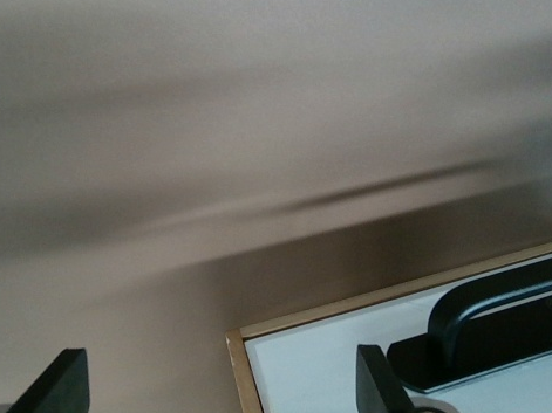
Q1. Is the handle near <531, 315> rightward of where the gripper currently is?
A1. yes

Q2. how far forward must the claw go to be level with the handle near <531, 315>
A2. 2.5 inches

